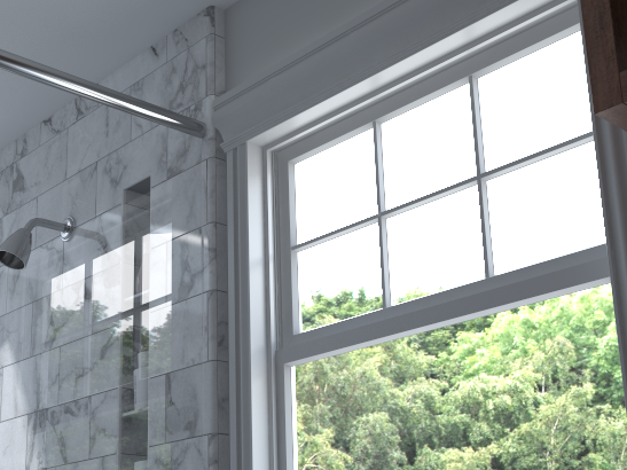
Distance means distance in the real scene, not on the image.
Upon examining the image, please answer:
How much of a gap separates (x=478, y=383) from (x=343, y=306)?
240 cm

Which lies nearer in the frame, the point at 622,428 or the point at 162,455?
the point at 162,455

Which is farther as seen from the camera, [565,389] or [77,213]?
[565,389]

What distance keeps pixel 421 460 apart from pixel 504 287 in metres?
12.7

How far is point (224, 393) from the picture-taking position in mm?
2206

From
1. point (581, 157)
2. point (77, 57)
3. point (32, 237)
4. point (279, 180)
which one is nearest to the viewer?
point (279, 180)

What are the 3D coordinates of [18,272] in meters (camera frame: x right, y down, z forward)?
(-1.77, 0.22, 6.04)

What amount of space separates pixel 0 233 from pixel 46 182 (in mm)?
442

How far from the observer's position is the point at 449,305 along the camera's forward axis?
187cm

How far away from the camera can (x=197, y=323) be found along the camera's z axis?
592 cm

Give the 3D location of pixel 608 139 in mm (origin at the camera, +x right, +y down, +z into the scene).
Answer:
(463, -149, 1634)

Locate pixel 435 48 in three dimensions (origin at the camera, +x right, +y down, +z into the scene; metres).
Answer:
(0.23, -0.35, 1.97)

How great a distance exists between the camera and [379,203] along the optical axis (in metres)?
2.11

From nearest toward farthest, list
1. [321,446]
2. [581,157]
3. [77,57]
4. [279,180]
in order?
[279,180] → [77,57] → [581,157] → [321,446]

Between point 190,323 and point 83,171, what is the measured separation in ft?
4.33

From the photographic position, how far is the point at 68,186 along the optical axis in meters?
6.41

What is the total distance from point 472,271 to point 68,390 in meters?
10.4

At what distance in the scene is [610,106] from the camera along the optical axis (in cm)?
125

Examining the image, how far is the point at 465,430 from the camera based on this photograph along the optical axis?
14068 mm

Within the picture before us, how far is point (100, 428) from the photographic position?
17.6 feet

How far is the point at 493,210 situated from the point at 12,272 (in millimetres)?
10524

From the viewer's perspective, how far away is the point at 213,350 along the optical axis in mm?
2225

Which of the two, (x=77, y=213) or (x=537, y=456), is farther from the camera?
(x=537, y=456)
